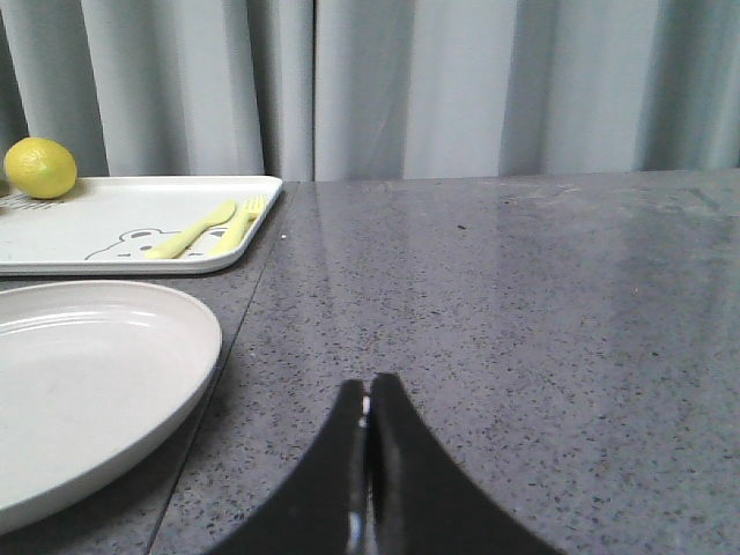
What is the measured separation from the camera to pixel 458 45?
655 millimetres

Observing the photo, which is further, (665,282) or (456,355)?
(665,282)

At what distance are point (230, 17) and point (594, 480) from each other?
23.56 inches

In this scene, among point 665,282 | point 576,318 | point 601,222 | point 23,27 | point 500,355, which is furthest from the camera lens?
point 23,27

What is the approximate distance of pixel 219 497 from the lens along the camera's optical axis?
22.8cm

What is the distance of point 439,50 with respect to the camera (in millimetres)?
660

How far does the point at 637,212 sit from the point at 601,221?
0.172 ft

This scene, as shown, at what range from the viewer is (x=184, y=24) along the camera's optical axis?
2.148 ft

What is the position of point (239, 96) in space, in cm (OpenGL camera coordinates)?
(-14.9, 19.8, -67.5)

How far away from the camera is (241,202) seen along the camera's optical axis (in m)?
0.609

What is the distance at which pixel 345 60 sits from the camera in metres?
0.649

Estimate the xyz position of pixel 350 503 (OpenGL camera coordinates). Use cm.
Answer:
(-0.2, -3.0, -7.1)

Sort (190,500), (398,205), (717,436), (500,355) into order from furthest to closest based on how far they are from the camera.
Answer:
(398,205)
(500,355)
(717,436)
(190,500)

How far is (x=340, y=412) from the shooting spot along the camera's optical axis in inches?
3.81

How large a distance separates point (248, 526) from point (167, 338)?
0.928ft

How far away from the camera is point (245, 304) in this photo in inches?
15.30

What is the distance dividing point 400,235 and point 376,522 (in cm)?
42.7

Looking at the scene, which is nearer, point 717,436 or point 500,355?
point 717,436

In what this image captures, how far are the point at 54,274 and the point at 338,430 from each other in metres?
0.420

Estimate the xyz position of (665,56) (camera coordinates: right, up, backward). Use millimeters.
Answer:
(347, 242, -668)

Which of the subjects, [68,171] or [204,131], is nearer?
[68,171]

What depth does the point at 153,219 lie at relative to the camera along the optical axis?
1.839 feet

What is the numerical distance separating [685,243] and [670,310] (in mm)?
141
